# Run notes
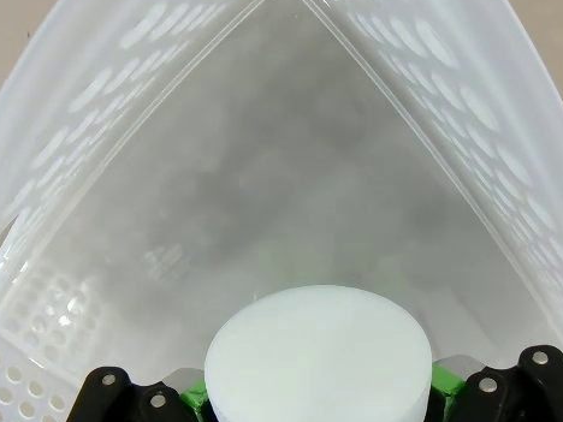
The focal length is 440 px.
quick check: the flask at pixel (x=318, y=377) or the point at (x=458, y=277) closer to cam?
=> flask at pixel (x=318, y=377)
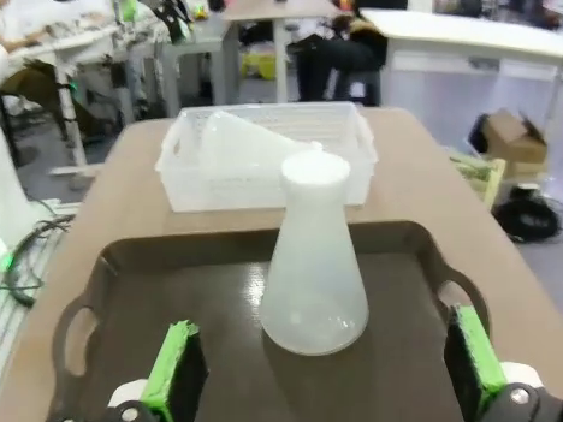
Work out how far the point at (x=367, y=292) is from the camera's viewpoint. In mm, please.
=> 451
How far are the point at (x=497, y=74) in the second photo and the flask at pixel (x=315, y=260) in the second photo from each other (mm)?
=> 4672
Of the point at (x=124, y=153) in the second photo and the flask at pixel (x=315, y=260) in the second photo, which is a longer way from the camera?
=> point at (x=124, y=153) in the second photo
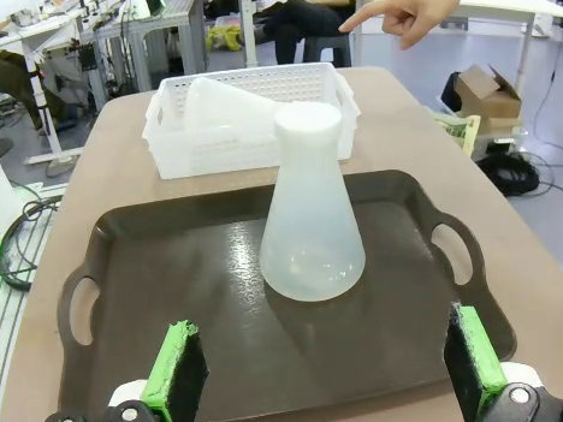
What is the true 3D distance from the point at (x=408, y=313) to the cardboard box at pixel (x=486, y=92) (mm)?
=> 1878
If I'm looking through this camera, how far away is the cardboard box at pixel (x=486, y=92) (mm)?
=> 1906
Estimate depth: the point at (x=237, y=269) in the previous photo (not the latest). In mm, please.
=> 489
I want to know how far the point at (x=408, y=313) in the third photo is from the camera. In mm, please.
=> 388
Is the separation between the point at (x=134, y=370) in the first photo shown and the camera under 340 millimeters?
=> yes
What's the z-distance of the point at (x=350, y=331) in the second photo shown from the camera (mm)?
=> 383
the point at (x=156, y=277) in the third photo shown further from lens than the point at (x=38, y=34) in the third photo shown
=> no
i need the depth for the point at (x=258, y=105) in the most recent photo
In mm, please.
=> 616
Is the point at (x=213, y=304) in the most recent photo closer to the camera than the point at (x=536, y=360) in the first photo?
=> no
